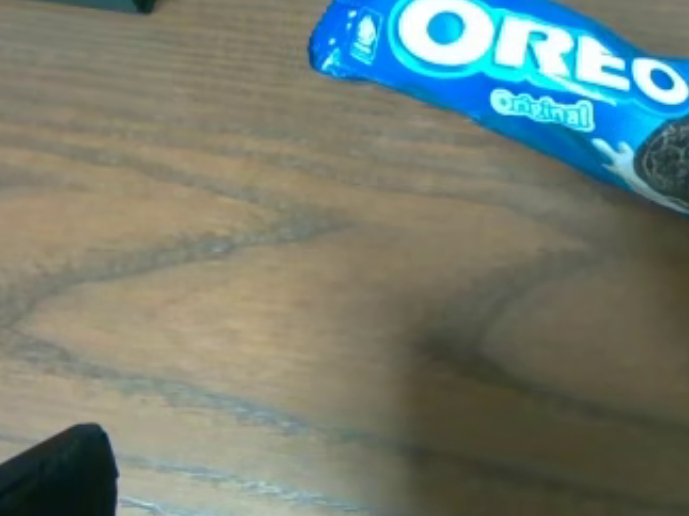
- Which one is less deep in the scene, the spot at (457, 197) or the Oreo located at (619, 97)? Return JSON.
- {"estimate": "Oreo located at (619, 97)"}
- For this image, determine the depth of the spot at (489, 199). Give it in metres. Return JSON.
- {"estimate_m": 0.220}
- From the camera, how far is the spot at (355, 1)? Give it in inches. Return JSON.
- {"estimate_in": 8.4}
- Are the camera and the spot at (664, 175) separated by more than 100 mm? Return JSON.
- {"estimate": true}
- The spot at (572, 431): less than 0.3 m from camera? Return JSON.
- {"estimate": true}
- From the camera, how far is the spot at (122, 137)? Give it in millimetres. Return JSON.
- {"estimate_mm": 245}
